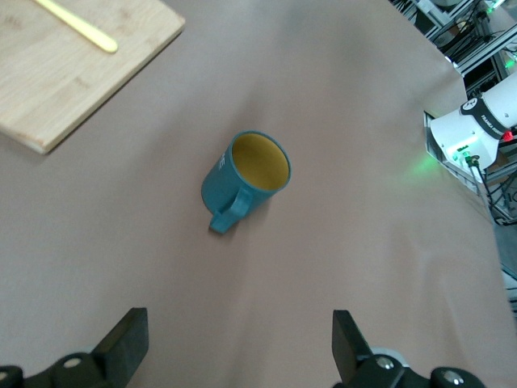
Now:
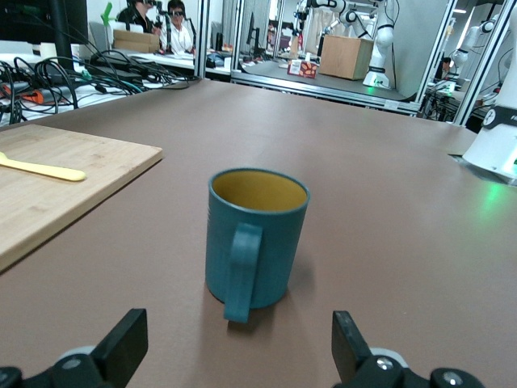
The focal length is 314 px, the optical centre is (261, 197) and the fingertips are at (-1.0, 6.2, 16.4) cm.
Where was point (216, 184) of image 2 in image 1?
[233, 143]
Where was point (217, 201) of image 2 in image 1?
[232, 166]
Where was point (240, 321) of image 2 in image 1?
[219, 231]
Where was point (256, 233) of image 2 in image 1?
[248, 199]
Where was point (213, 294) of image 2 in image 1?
[205, 203]
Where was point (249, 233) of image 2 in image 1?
[243, 199]
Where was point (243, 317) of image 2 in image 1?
[222, 231]
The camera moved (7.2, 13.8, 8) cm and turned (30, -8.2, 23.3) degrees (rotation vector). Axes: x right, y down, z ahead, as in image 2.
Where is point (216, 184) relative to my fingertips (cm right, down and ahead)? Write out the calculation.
Match in image 1: (233, 143)
Lens distortion: small
Without the rotation = (233, 143) rotated by (-30, 8.2, -23.3) degrees = (292, 315)
Parallax in y = 315 - 184 = 131 px
Pixels from centre = 315 - 197 = 118 px
Depth = (focal length * move down - pixels from centre * move ahead) / parallax = (314 * 13.8 - 118 * 8) / 131 = (4333.2 - 944) / 131 = 3389.2 / 131 = 25.9 cm
Right of the camera = (x - centre x) * depth / focal length = (216 - 261) * 25.9 / 314 = -3.7 cm
Down from the camera = (y - centre y) * depth / focal length = (184 - 197) * 25.9 / 314 = -1.1 cm
From the fingertips = (right, down, depth) - fingertips = (-3.7, -1.1, 25.9) - (-1.0, 6.2, 16.4) = (-2.7, -7.3, 9.5) cm
Would closing now pinch that exact spot? no
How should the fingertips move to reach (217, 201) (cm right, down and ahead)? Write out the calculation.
Match in image 1: (232, 166)
Lens distortion: small
Without the rotation = (232, 166) rotated by (-30, 8.2, -23.3) degrees = (301, 340)
Parallax in y = 340 - 201 = 139 px
Pixels from centre = 340 - 197 = 143 px
Depth = (focal length * move down - pixels from centre * move ahead) / parallax = (314 * 13.8 - 143 * 8) / 139 = (4333.2 - 1144) / 139 = 3189.2 / 139 = 22.9 cm
Right of the camera = (x - centre x) * depth / focal length = (217 - 261) * 22.9 / 314 = -3.2 cm
Down from the camera = (y - centre y) * depth / focal length = (201 - 197) * 22.9 / 314 = 0.3 cm
From the fingertips = (right, down, depth) - fingertips = (-3.2, 0.3, 22.9) - (-1.0, 6.2, 16.4) = (-2.2, -5.9, 6.5) cm
Would closing now pinch that exact spot? no
